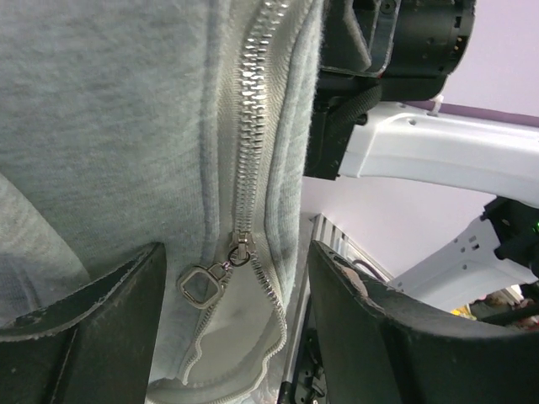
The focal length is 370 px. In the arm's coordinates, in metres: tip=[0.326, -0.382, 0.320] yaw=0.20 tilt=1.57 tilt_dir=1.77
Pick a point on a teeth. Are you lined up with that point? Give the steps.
Teeth: at (253, 110)
Where the gripper would land if lowered straight down: (236, 248)
Offset right in the picture ≈ -0.032 m, ignoring height (the point only appears right of the landing spot because of the viewpoint)
Offset up in the picture ≈ 0.005 m
Picture right, in the arm's axes = (cos(yaw), sin(yaw)) = (cos(0.20), sin(0.20)) = (0.980, 0.199)
Picture up, in the arm's axes = (-sin(yaw), cos(yaw)) = (-0.199, 0.980)
Move = offset right * picture right + offset up * picture up = -0.032 * (0.980, 0.199) + 0.005 * (-0.199, 0.980) = (-0.032, -0.001) m
Target = tip + move = (0.326, -0.382) + (-0.032, -0.001) = (0.294, -0.383) m
Distance to move = sqrt((-0.032)^2 + (-0.001)^2) = 0.032 m
Lined up (within 0.02 m)? 0.032 >= 0.02, so no
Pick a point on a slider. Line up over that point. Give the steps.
Slider: at (240, 247)
Where the gripper would land if lowered straight down: (236, 248)
Offset right in the picture ≈ -0.004 m
Offset up in the picture ≈ -0.006 m
Picture right, in the arm's axes = (cos(yaw), sin(yaw)) = (cos(0.20), sin(0.20)) = (0.980, 0.199)
Picture up, in the arm's axes = (-sin(yaw), cos(yaw)) = (-0.199, 0.980)
Move = offset right * picture right + offset up * picture up = -0.004 * (0.980, 0.199) + (-0.006) * (-0.199, 0.980) = (-0.003, -0.007) m
Target = tip + move = (0.326, -0.382) + (-0.003, -0.007) = (0.323, -0.389) m
Distance to move = sqrt((-0.003)^2 + (-0.007)^2) = 0.008 m
Lined up already (within 0.02 m)? 0.008 < 0.02, so yes
